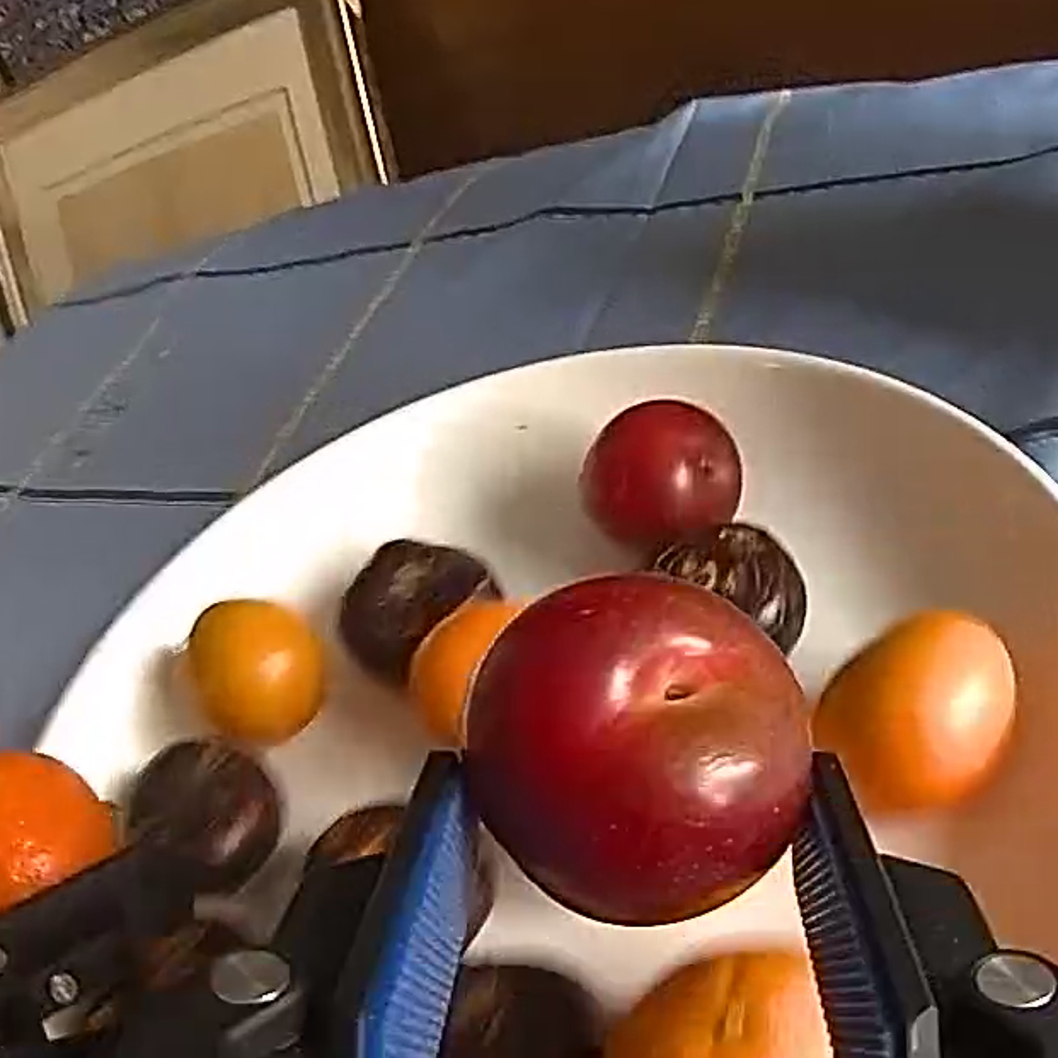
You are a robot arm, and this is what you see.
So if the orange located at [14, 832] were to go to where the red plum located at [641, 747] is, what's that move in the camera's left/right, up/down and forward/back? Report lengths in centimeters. 10.6 centimetres right; 2.9 centimetres up; 4.1 centimetres back.
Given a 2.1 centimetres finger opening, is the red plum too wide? Yes.
